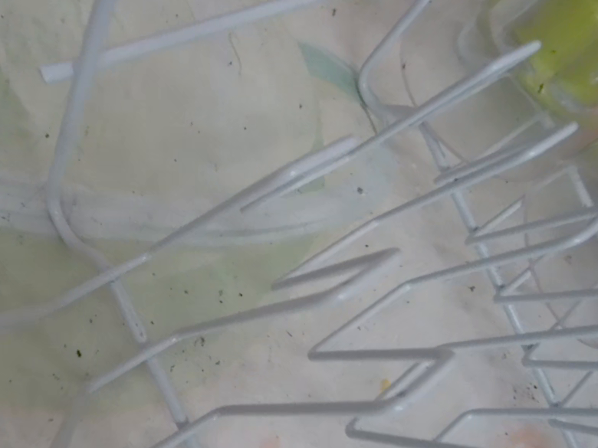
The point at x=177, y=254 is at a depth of 18 cm.
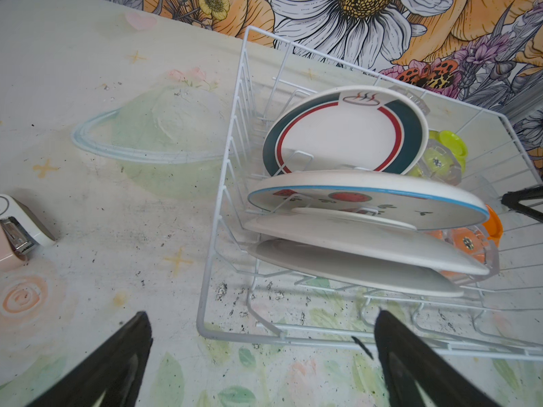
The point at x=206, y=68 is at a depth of 40 cm.
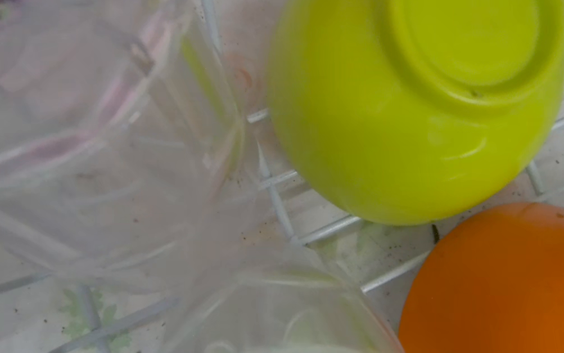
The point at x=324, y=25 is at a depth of 12 cm.
